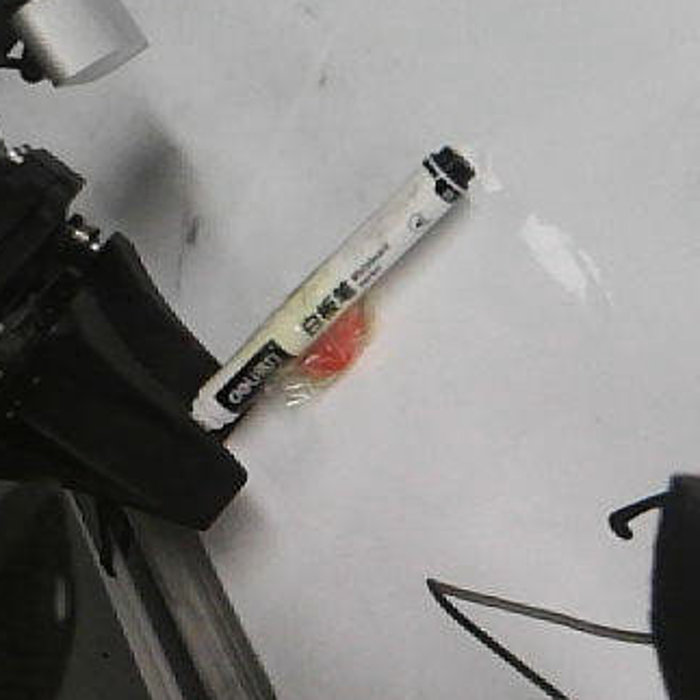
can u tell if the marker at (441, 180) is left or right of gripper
right
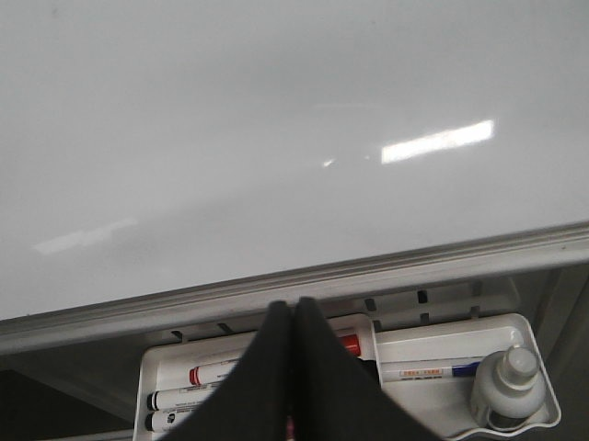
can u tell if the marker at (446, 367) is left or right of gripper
right
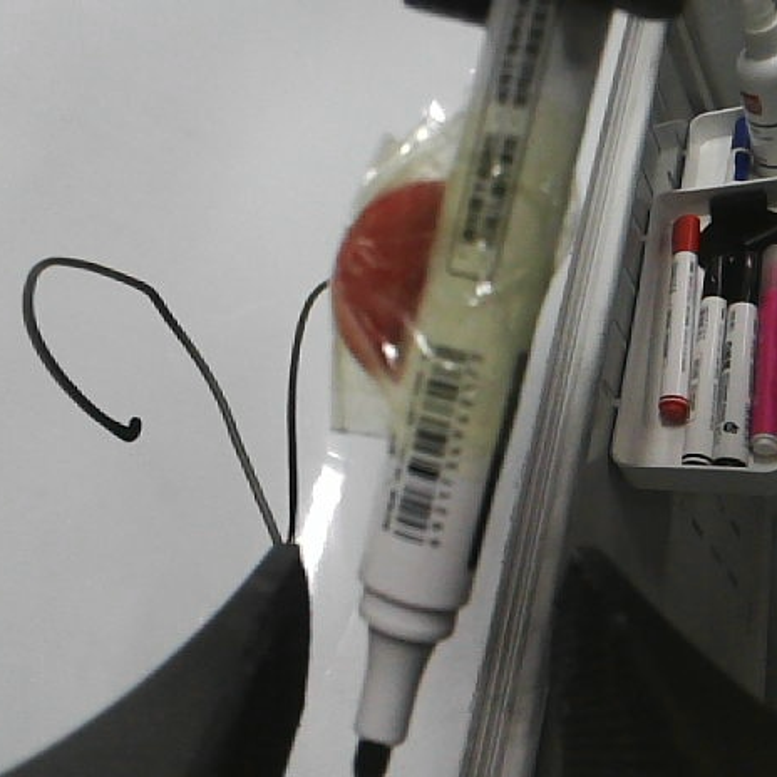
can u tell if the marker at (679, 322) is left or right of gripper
right
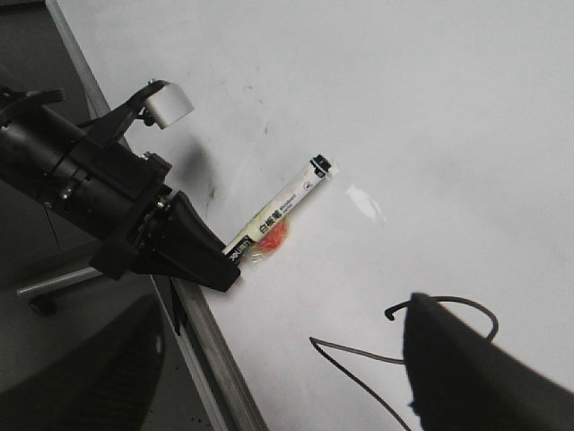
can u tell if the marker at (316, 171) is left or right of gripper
right
